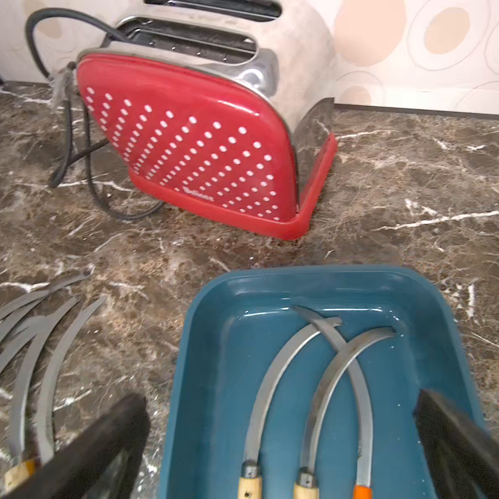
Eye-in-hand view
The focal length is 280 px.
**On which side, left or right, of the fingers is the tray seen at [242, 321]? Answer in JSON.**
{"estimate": "left"}

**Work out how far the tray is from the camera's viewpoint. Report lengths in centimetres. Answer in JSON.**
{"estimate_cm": 32.7}

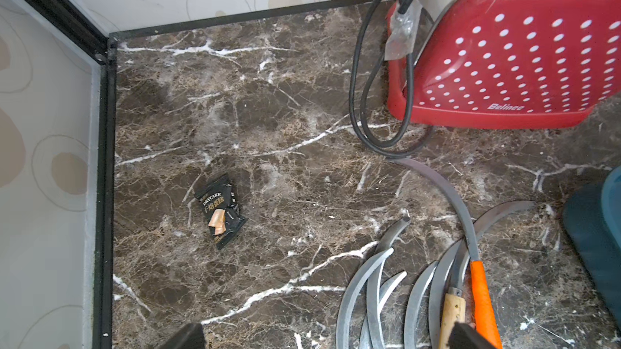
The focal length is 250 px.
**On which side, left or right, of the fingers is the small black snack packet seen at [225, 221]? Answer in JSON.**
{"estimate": "left"}

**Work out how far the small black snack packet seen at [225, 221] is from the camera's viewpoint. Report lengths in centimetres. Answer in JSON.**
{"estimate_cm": 31.3}

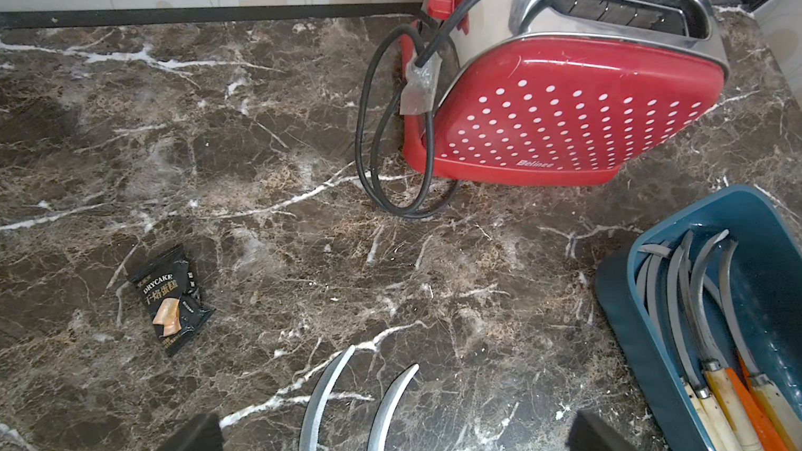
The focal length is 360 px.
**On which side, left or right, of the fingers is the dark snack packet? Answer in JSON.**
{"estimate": "left"}

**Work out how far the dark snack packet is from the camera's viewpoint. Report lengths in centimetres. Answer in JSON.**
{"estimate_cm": 31.5}

